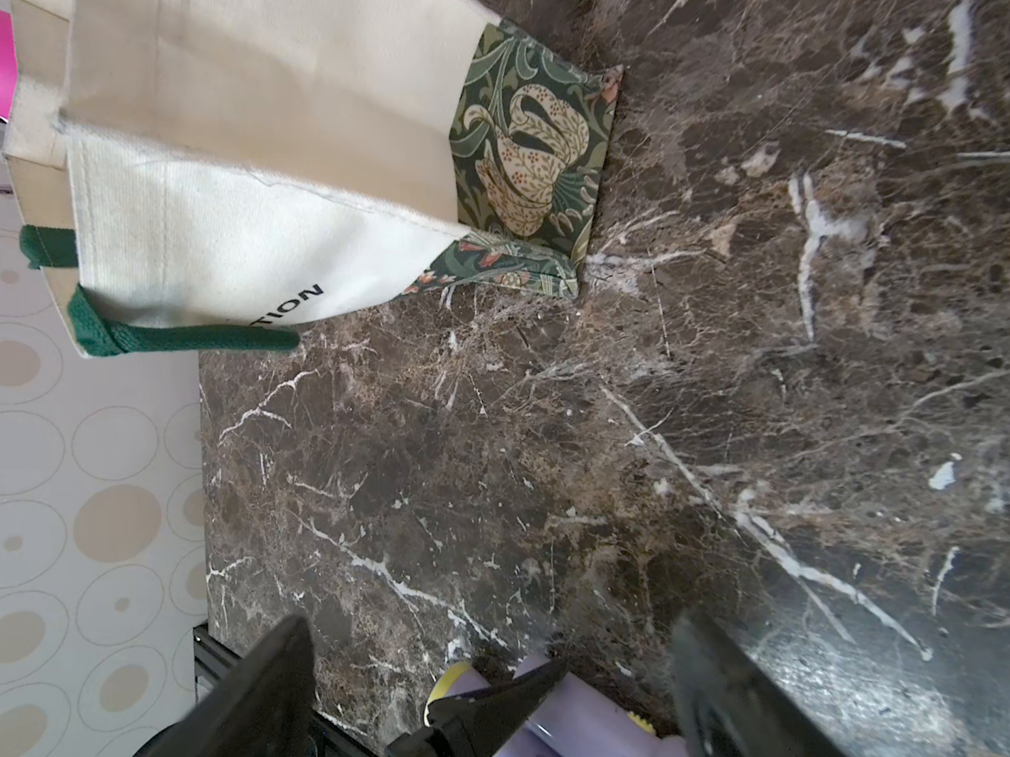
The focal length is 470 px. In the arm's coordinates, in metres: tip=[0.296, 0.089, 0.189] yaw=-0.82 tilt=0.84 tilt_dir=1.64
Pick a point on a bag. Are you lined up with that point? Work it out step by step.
Bag: at (298, 141)
Where the gripper would land if lowered straight down: (734, 493)
Offset right in the picture ≈ -0.114 m
Offset up in the picture ≈ 0.138 m
Picture right, in the arm's axes = (cos(yaw), sin(yaw)) = (cos(-0.82), sin(-0.82)) = (0.682, -0.731)
Picture up, in the arm's axes = (-sin(yaw), cos(yaw)) = (0.731, 0.682)
Move = offset right × picture right + offset up × picture up = -0.114 × (0.682, -0.731) + 0.138 × (0.731, 0.682) = (0.023, 0.177) m
Target = tip + move = (0.296, 0.089) + (0.023, 0.177) = (0.319, 0.266) m
Distance to move = √(0.023² + 0.177²) = 0.178 m
Lined up (within 0.02 m)? 0.178 ≥ 0.02, so no
